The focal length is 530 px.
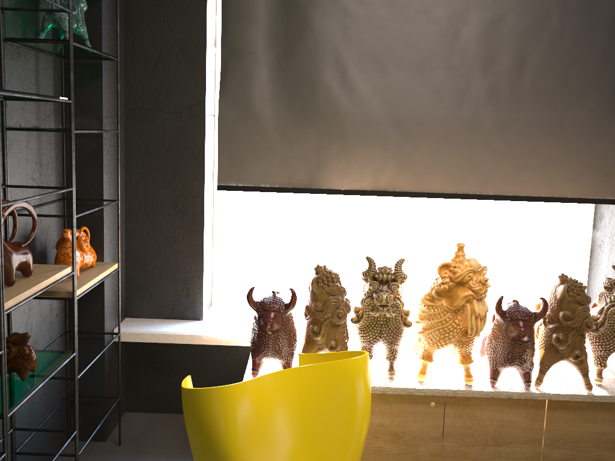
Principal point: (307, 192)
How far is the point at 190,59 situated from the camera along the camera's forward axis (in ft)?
9.27

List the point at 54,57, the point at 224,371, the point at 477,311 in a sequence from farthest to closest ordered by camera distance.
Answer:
1. the point at 224,371
2. the point at 54,57
3. the point at 477,311

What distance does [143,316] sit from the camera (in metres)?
2.99

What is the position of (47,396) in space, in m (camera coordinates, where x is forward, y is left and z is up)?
(2.49, 1.22, -0.96)

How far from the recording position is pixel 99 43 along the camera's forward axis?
253cm

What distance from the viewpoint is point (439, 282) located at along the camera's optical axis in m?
2.27

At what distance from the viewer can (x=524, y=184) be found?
114 inches

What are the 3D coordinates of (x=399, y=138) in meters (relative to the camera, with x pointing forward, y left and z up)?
(2.85, -0.50, 0.29)

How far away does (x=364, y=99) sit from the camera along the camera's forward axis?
2.82 metres

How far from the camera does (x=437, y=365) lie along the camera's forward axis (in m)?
2.58

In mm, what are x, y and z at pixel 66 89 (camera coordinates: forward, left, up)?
(2556, 1160, 495)

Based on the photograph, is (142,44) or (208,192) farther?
(208,192)

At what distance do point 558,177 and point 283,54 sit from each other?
1.63m

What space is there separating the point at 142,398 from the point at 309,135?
1777 millimetres

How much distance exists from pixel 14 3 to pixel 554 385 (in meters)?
2.82

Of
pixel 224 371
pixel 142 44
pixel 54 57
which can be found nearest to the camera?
pixel 54 57

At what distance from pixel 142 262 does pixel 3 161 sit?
1058 millimetres

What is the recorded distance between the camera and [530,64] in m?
2.82

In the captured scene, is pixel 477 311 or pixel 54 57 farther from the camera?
pixel 54 57

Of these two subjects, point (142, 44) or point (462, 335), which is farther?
point (142, 44)

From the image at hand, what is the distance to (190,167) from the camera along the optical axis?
2.89m

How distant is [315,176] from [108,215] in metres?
1.09

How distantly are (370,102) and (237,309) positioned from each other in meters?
1.45
